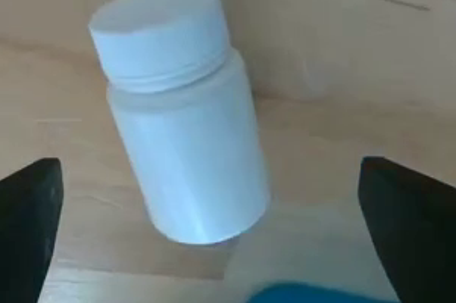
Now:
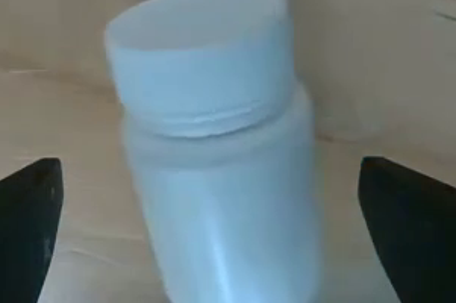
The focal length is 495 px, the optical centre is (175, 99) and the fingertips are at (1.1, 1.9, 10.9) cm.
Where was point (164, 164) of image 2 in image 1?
[136, 113]
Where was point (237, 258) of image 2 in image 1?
[195, 181]
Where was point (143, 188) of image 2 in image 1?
[125, 134]
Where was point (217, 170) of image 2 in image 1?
[174, 116]
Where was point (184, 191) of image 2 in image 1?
[151, 132]
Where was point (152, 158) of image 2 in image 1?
[128, 110]
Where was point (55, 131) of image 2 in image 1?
[62, 99]
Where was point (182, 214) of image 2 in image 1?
[153, 151]
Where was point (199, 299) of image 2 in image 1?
[171, 216]
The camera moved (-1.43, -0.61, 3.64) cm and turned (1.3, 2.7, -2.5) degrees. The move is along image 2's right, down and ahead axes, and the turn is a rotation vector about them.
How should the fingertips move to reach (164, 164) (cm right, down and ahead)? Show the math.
Same point in image 1: (136, 113)
Lens distortion: small
Corrected for the turn = (136, 113) rotated by (-1.3, -2.7, 2.5) degrees = (112, 122)
Shift in x = 112 − 164 = -52 px
Pixels from centre = 112 − 175 = -63 px
Depth = (focal length × move right − pixels from centre × move ahead) / shift = (495 × (-1.43) − (-63) × 3.64) / (-52) = (-707.85 − (-229.32)) / (-52) = -478.53 / (-52) = 9.2 cm
Right of the camera = (x − centre x) × depth / focal length = (164 − 175) × 9.2 / 495 = -0.2 cm
Down from the camera = (y − centre y) × depth / focal length = (164 − 99) × 9.2 / 495 = 1.2 cm
Offset = (right, down, depth) − fingertips = (-0.2, 1.2, 9.2) − (1.1, 1.9, 10.9) = (-1.3, -0.7, -1.7) cm
Is that point where the fingertips would close? maybe
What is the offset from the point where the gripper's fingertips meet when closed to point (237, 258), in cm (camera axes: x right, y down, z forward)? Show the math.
Same point in image 1: (195, 181)
Lens distortion: small
Corrected for the turn = (195, 181) rotated by (-1.3, -2.7, 2.5) degrees = (168, 193)
Shift in x = 168 − 237 = -69 px
Pixels from centre = 168 − 175 = -7 px
Depth = (focal length × move right − pixels from centre × move ahead) / shift = (495 × (-1.43) − (-7) × 3.64) / (-69) = (-707.85 − (-25.48)) / (-69) = -682.37 / (-69) = 9.9 cm
Right of the camera = (x − centre x) × depth / focal length = (237 − 175) × 9.9 / 495 = 1.2 cm
Down from the camera = (y − centre y) × depth / focal length = (258 − 99) × 9.9 / 495 = 3.2 cm
Offset = (right, down, depth) − fingertips = (1.2, 3.2, 9.9) − (1.1, 1.9, 10.9) = (0.1, 1.3, -1.0) cm
Is that point where the fingertips would close? yes
